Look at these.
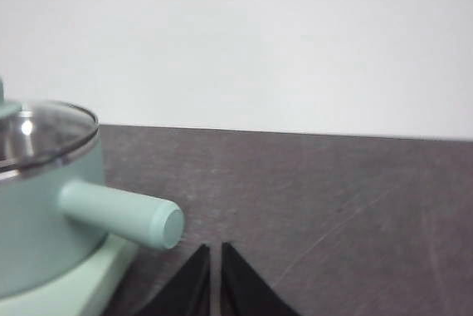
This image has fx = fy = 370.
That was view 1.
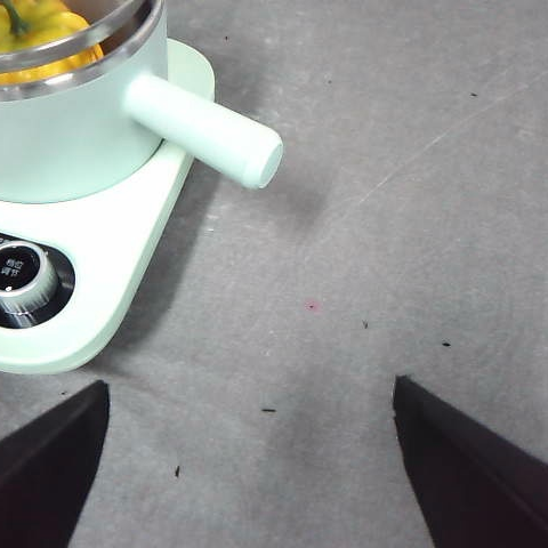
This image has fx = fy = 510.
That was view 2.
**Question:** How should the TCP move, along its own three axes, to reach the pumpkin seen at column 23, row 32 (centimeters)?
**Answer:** Left: 13.0 cm, then up: 9.3 cm, then forward: 22.2 cm

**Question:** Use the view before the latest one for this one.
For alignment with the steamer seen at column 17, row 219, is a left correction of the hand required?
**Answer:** Yes

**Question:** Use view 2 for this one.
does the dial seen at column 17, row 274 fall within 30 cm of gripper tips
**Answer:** Yes

